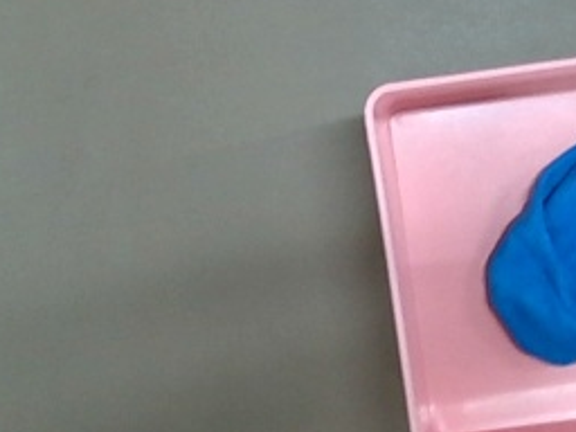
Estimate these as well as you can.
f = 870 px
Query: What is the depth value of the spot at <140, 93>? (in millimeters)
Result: About 564 millimeters.
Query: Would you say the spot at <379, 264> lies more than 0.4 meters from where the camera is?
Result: yes
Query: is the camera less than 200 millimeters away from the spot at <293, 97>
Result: no
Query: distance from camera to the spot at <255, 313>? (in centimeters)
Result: Somewhere near 57.1 centimeters.
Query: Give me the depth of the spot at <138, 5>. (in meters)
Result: It's about 0.558 meters away.
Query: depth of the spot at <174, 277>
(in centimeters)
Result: The depth is 57.5 centimeters.
